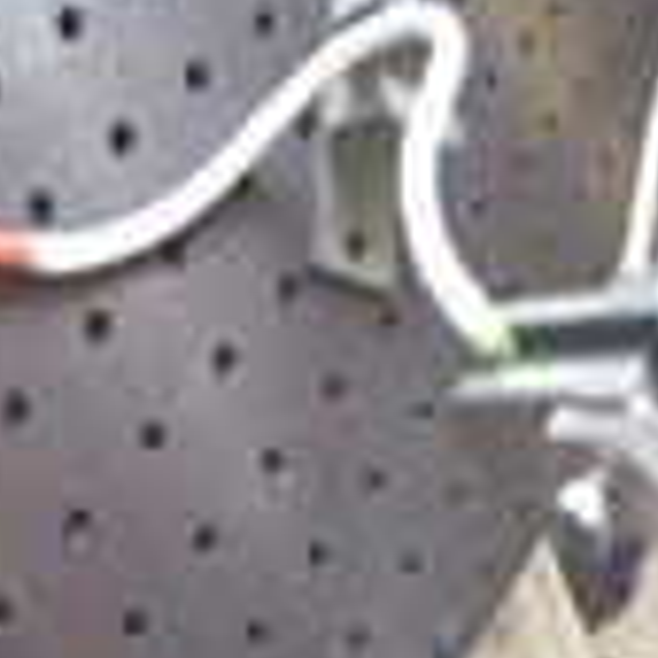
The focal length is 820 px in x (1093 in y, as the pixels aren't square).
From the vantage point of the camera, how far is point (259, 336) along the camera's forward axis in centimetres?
21.1

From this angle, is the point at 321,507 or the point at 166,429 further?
the point at 321,507

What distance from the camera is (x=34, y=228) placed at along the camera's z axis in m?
0.191

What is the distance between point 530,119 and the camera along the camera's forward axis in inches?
11.09

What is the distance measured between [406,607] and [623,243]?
0.498 feet

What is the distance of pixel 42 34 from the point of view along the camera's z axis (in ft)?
0.582

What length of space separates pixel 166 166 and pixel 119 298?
0.091 ft

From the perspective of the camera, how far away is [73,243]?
0.579 ft

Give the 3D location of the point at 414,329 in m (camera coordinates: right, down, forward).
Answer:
(0.025, 0.000, 0.244)

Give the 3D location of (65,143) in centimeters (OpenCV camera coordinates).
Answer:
(-6.1, -3.3, 18.1)

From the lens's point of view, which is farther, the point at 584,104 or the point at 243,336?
the point at 584,104

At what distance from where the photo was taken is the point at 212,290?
0.203m

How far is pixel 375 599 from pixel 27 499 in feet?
0.346

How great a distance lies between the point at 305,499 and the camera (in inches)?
8.61

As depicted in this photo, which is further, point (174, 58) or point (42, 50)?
point (174, 58)

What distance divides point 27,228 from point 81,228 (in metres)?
0.013

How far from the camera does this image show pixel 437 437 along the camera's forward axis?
0.816 ft

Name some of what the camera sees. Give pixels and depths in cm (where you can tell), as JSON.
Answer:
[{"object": "clip", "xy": [367, 150], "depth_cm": 22.7}, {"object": "cable", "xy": [181, 212]}]
